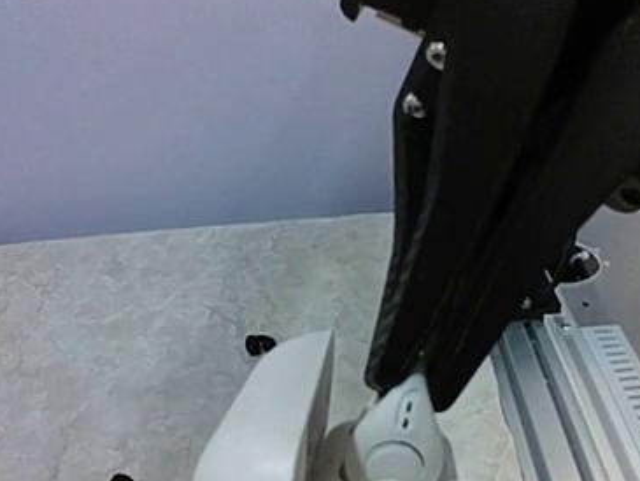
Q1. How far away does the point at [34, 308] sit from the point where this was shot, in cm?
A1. Roughly 62.3 cm

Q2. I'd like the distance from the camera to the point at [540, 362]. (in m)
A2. Roughly 0.467 m

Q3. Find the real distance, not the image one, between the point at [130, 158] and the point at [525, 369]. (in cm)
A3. Roughly 58.2 cm

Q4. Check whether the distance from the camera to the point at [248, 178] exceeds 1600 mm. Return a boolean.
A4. False

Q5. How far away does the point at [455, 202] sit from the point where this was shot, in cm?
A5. Roughly 9.0 cm

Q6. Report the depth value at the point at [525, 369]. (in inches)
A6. Roughly 18.0 in

